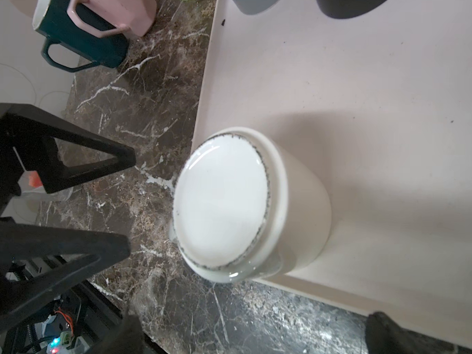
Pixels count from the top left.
If the white tray at 425,99 stays put, which way does the black cylinder at 340,3 go to reach it, right or left?
Answer:
Right.
In the photo, compared with the black cylinder at 340,3, is the white tray at 425,99 down or up?
Answer:
Down.
